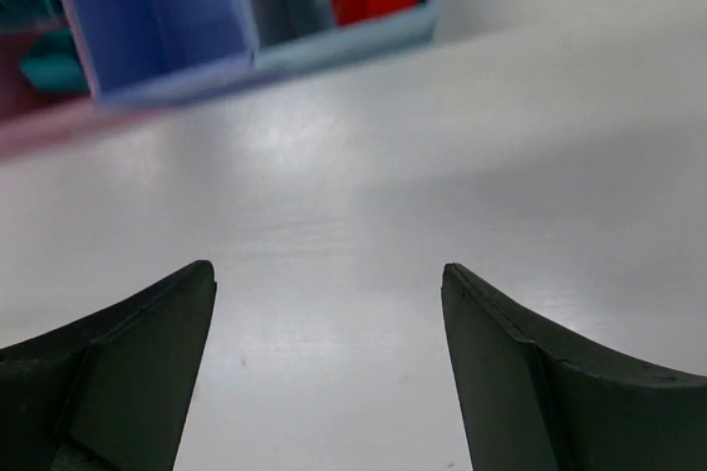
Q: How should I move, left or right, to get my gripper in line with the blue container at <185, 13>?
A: left
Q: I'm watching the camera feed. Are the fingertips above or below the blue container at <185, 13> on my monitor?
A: below
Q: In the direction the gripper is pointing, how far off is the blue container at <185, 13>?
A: 17.2 cm
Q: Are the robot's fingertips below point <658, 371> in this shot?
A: no
